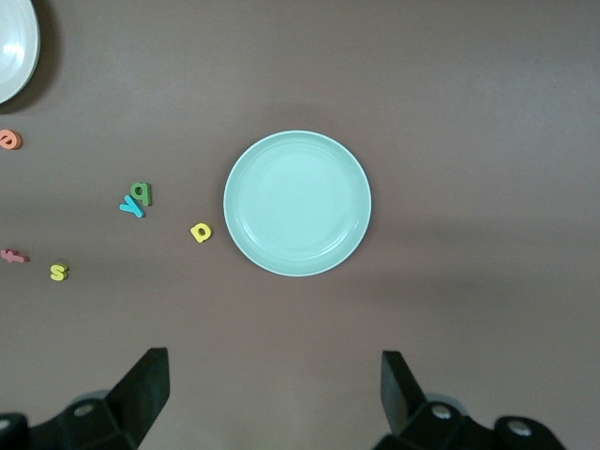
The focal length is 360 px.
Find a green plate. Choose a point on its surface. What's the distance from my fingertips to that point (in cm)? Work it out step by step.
Where the fingertips would meet: at (278, 358), depth ~ 16.4 cm
Green plate: at (297, 202), depth ~ 50.8 cm
Ahead = object depth - fingertip depth = 50.8 - 16.4 = 34.4 cm
Right of the fingertips ~ 0.4 cm
Down from the fingertips ~ -9.2 cm
Straight-line distance = sqrt(ahead**2 + right**2 + down**2) = sqrt(34.4**2 + 0.4**2 + (-9.2)**2) = 35.6 cm
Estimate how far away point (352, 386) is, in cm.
57.7
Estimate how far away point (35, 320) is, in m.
0.558
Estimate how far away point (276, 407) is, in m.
0.588
